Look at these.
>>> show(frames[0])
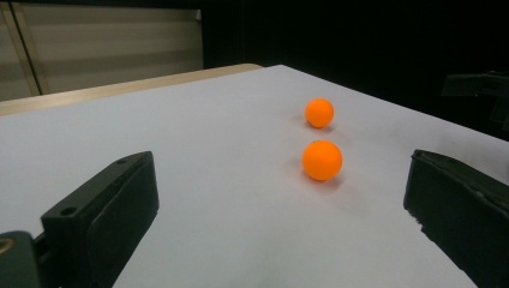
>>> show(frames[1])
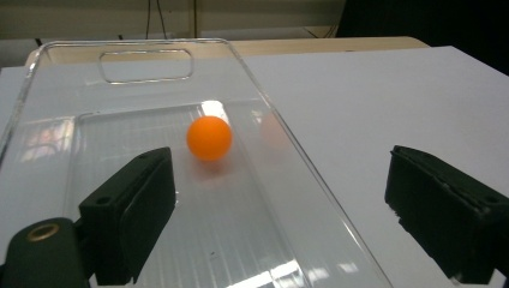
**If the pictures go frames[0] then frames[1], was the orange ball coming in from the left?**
No.

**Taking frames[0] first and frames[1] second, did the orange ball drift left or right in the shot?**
Left.

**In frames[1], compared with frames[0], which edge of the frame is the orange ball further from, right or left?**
Right.

